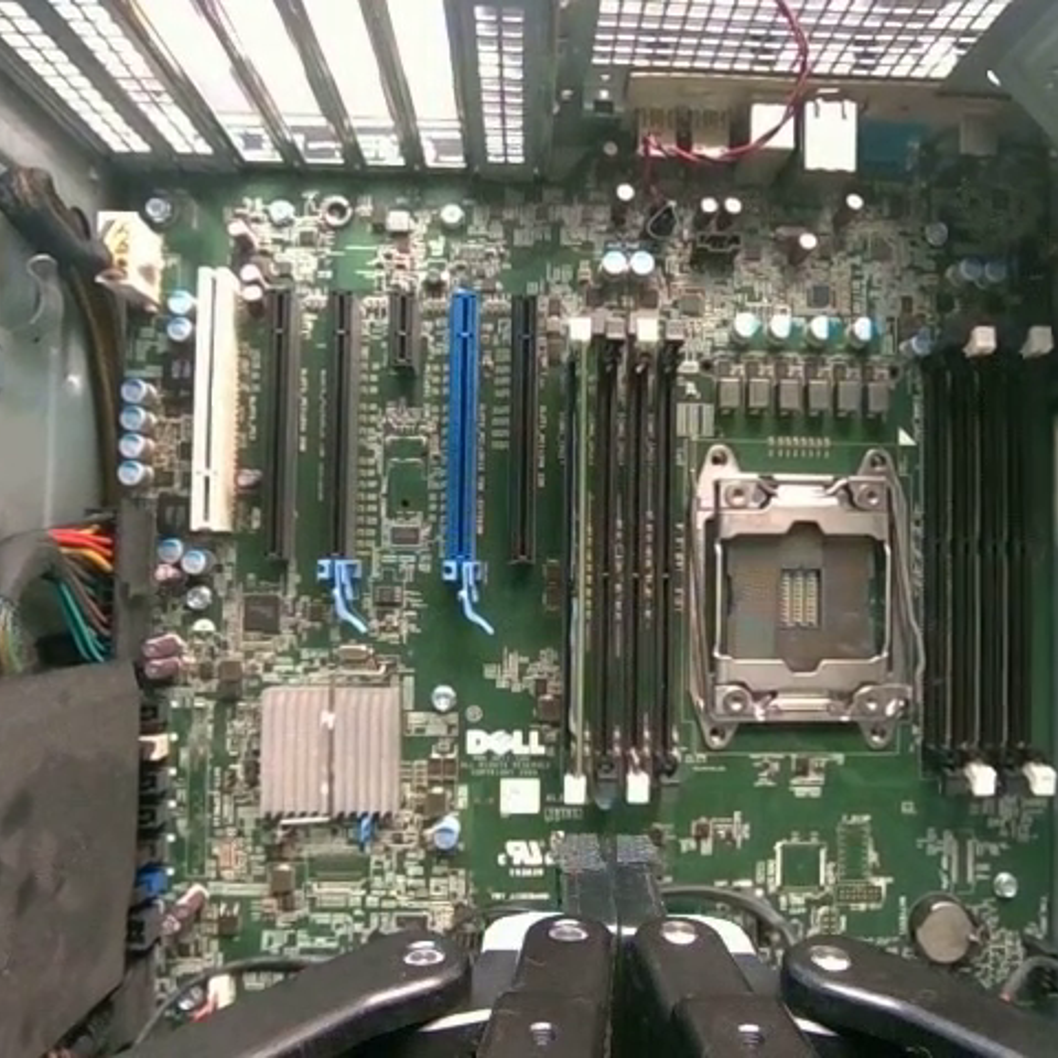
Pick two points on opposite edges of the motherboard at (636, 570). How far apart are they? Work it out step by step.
True size ≈ 30.3 cm
Edge pixels: (154, 578), (1042, 564)
Size in pixels = sqrt((1042 - 154)^2 + (578 - 564)^2) = 888 px
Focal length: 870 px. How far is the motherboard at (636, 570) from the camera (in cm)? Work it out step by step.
Distance = focal length * true size / size in pixels = 870 * 30.3 / 888 = 29.7 cm
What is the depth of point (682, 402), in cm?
30.2
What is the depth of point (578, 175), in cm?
30.3
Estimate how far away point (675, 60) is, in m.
0.265
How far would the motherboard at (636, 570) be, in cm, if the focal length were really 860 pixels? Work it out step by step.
Distance = focal length * true size / size in pixels = 860 * 30.3 / 888 = 29.3 cm
